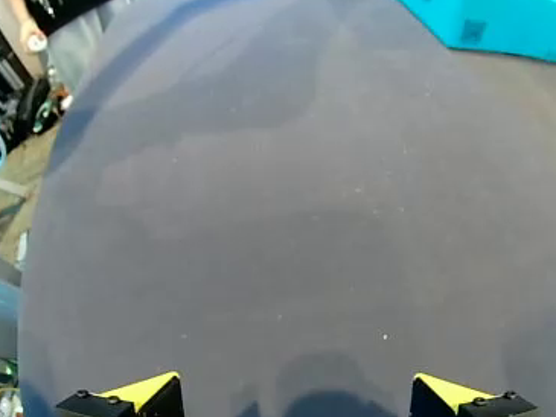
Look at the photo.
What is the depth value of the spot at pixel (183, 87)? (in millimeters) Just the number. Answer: 424
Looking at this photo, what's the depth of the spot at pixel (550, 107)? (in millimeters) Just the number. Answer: 341
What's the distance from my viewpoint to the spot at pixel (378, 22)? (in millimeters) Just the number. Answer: 467
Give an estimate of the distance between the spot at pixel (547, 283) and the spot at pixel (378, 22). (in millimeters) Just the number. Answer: 470
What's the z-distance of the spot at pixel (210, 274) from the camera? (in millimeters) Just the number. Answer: 275
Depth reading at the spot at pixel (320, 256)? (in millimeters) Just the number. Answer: 269
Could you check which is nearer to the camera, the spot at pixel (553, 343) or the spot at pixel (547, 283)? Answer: spot at pixel (553, 343)
